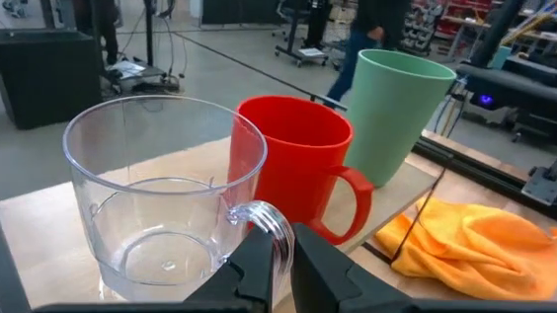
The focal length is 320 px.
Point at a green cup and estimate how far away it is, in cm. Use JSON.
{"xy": [401, 83], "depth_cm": 26.2}
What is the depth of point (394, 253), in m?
0.48
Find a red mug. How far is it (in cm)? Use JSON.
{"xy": [307, 131], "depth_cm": 25.8}
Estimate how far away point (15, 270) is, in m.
0.18
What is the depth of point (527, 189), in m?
0.67
